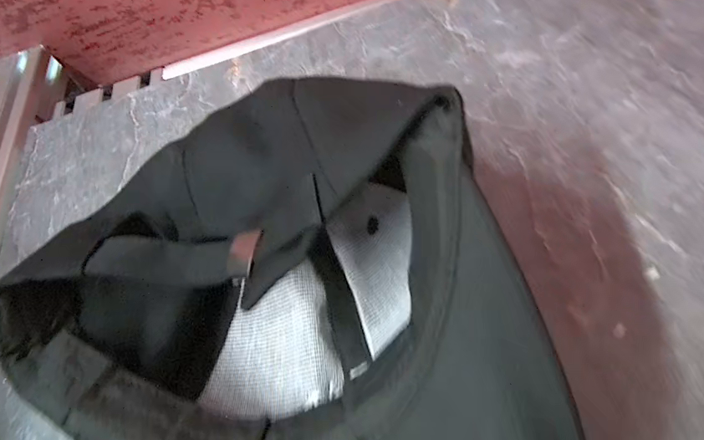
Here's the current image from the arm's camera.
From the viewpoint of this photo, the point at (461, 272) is 7.0 inches away.
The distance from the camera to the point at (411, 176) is 7.5 inches.
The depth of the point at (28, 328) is 10.6 inches.
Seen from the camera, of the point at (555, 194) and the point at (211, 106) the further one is the point at (211, 106).
